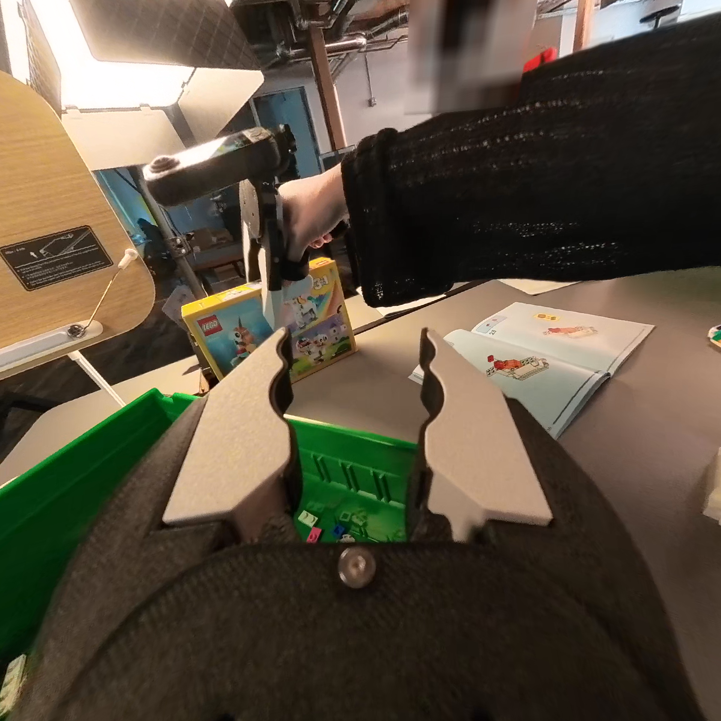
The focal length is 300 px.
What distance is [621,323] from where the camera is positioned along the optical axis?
381mm

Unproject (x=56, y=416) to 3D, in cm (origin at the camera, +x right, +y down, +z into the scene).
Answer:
(-50.7, 9.3, 50.4)

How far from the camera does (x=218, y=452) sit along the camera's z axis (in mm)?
74

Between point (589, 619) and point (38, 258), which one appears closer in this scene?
point (589, 619)

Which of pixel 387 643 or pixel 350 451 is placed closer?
pixel 387 643

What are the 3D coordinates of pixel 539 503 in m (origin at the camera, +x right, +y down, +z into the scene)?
(0.038, 0.030, 0.064)

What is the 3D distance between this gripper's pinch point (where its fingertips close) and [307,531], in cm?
17.7

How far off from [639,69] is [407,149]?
5.40 inches

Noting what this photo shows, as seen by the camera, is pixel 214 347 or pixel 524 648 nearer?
pixel 524 648

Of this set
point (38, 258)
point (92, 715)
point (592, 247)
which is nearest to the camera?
point (92, 715)

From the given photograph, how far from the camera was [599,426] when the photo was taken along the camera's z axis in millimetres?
266

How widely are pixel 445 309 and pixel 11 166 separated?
1.725ft

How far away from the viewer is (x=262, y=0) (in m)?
3.341

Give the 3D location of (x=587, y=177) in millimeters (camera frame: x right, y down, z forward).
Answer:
(141, -113, 187)

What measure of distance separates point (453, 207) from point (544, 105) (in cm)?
7.2

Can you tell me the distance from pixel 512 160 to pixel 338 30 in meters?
5.713

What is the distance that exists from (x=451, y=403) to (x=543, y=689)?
0.193ft

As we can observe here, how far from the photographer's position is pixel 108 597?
0.050 m

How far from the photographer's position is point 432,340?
12.1cm

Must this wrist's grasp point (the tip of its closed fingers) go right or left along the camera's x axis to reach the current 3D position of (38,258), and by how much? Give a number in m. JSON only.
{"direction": "left", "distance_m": 0.291}

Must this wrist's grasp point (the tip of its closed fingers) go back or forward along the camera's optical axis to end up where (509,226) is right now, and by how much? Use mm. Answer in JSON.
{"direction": "forward", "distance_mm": 67}

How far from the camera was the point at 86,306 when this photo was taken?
0.292 metres

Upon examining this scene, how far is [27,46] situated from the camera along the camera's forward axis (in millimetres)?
296

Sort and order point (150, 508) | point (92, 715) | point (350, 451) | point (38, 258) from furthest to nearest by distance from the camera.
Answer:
point (38, 258)
point (350, 451)
point (150, 508)
point (92, 715)

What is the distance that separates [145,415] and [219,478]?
0.273 meters

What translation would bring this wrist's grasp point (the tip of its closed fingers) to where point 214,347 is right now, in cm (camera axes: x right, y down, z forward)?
(-17.3, 0.0, 20.8)

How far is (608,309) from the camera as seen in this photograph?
16.35 inches
